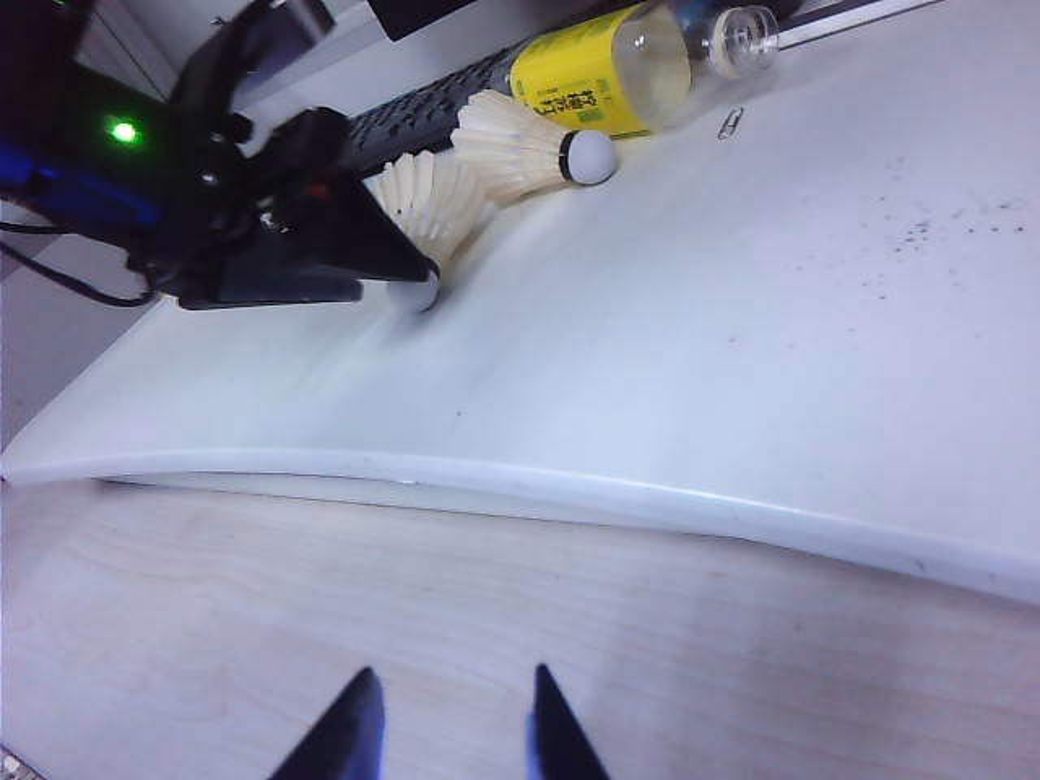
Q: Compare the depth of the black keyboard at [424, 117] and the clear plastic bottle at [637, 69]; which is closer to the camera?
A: It looks like the clear plastic bottle is nearer.
